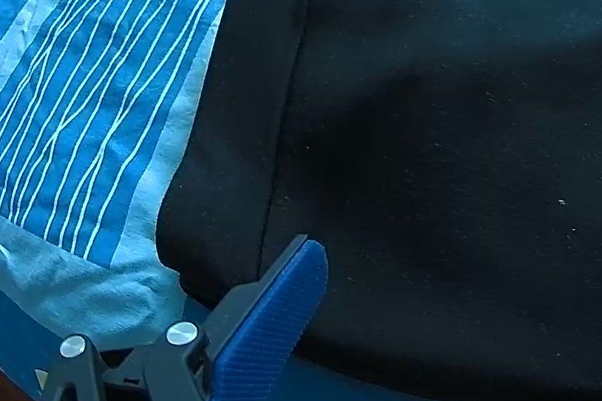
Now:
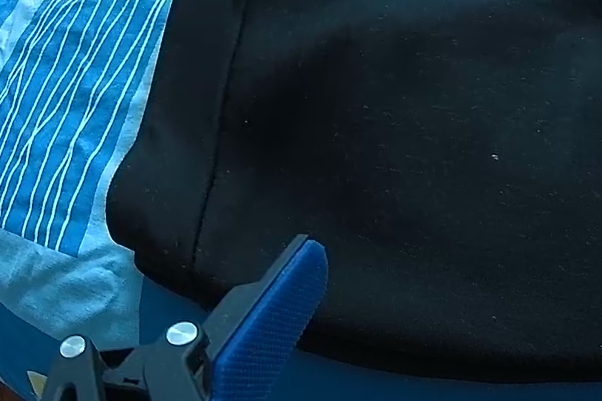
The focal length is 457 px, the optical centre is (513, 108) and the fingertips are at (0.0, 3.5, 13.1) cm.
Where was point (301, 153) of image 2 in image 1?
[368, 187]
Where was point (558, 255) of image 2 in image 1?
out of view
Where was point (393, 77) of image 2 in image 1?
[464, 117]
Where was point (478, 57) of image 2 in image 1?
[544, 101]
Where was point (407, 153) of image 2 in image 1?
[478, 195]
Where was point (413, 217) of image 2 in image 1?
[481, 259]
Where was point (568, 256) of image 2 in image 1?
out of view
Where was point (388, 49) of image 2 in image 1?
[458, 87]
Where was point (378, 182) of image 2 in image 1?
[449, 224]
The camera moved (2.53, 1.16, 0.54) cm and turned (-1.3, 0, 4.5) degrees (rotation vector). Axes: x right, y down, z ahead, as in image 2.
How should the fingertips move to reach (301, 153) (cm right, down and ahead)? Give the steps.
Same point in image 1: (368, 187)
Lens distortion: too large to triangulate
Depth by eye ≈ 14.2 cm
Right of the camera ≈ -7.2 cm
Down from the camera ≈ 1.5 cm
Offset = (right, down, depth) - fingertips = (-7.2, 1.5, 14.2) - (0.0, 3.5, 13.1) = (-7.2, -2.0, 1.1) cm
Is that point where the fingertips would close? no
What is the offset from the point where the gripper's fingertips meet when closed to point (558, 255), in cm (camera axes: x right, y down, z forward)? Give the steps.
Same point in image 1: out of view, so can't triangulate
Depth by eye ≈ 14.0 cm
Right of the camera ≈ 1.4 cm
Down from the camera ≈ 4.7 cm
Offset = (right, down, depth) - fingertips = (1.4, 4.7, 14.0) - (0.0, 3.5, 13.1) = (1.4, 1.2, 0.9) cm
Is that point where the fingertips would close? maybe
